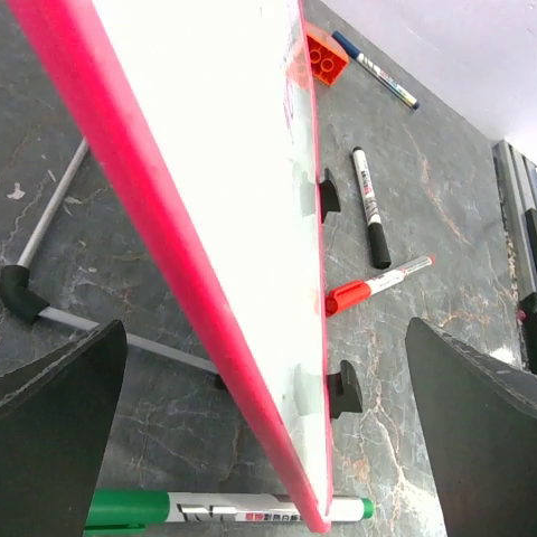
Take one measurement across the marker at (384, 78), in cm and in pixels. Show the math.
True span: about 14.2 cm
Opposite edges: (332, 33), (417, 107)
Apparent span = sqrt((417 - 332)^2 + (107 - 33)^2) = 113 px
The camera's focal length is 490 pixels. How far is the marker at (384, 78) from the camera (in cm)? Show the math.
Depth = focal length * true span / apparent span = 490 * 14.2 / 113 = 61.6 cm
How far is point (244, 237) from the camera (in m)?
0.11
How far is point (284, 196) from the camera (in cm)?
18.1
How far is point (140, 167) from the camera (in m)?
0.07
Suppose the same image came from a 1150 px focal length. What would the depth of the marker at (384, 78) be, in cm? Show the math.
Depth = focal length * true span / apparent span = 1150 * 14.2 / 113 = 144.5 cm
